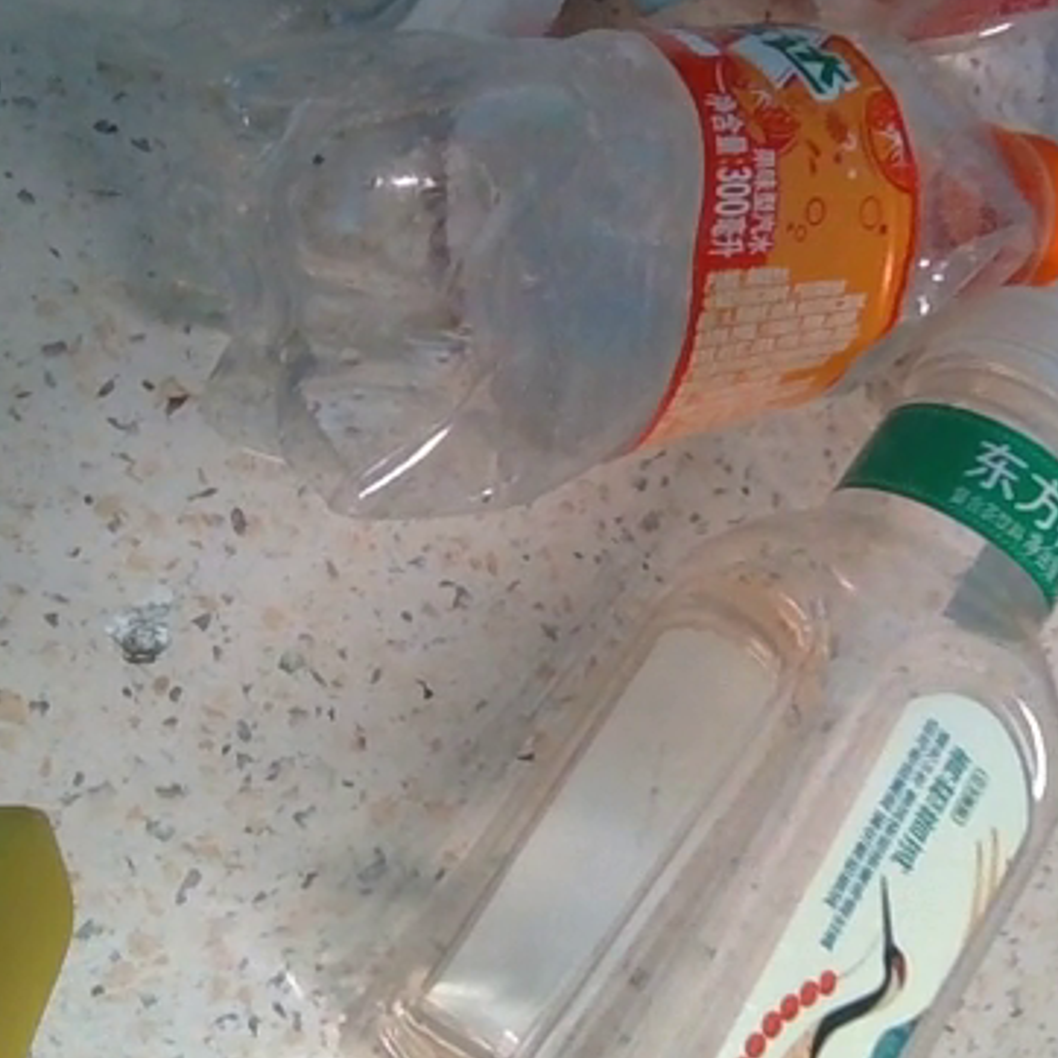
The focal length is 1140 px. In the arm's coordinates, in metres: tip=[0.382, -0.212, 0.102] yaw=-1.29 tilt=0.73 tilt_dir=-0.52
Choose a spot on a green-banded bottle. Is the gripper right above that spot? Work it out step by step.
Green-banded bottle: pixel (816, 778)
Going straight down, the gripper lands at: (311, 690)
Offset right in the picture ≈ 0.048 m
Offset up in the picture ≈ -0.007 m
Picture right, in the arm's axes = (cos(yaw), sin(yaw)) = (cos(-1.29), sin(-1.29)) = (0.277, -0.961)
Picture up, in the arm's axes = (-sin(yaw), cos(yaw)) = (0.961, 0.277)
Move = offset right × picture right + offset up × picture up = 0.048 × (0.277, -0.961) + (-0.007) × (0.961, 0.277) = (0.007, -0.048) m
Goal = tip + move = (0.382, -0.212) + (0.007, -0.048) = (0.389, -0.260) m
Length of the move = √(0.007² + (-0.048)²) = 0.049 m
Lined up (within 0.02 m)? 0.049 ≥ 0.02, so no
